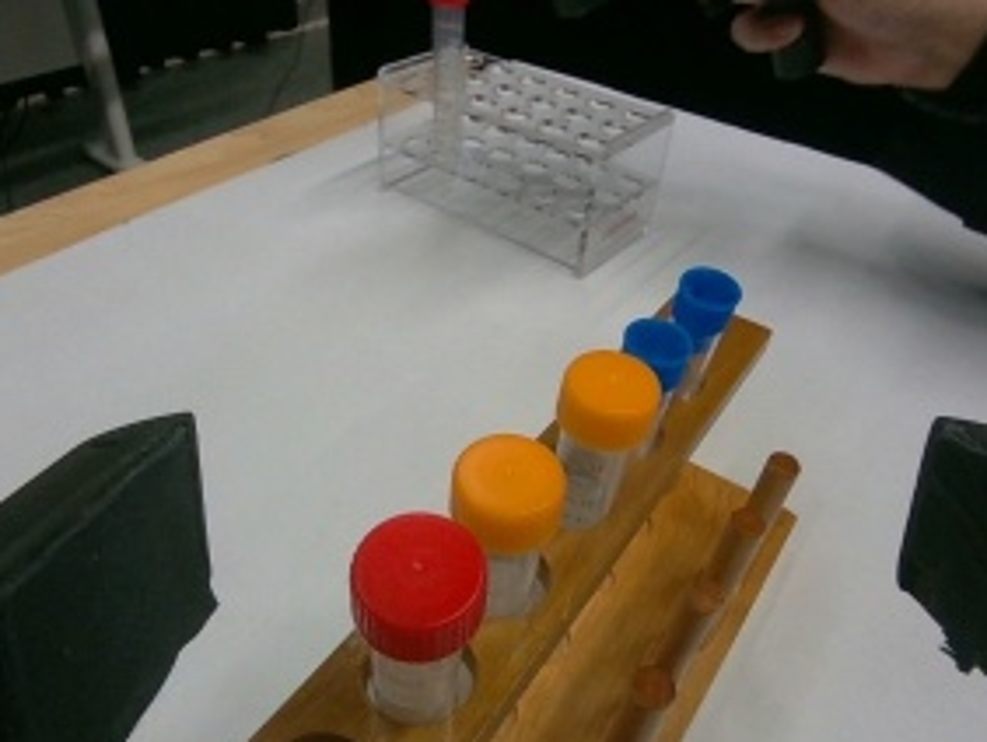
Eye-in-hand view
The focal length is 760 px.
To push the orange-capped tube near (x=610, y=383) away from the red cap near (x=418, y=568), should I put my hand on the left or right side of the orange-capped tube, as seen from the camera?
left

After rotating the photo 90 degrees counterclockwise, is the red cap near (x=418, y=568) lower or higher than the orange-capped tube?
lower

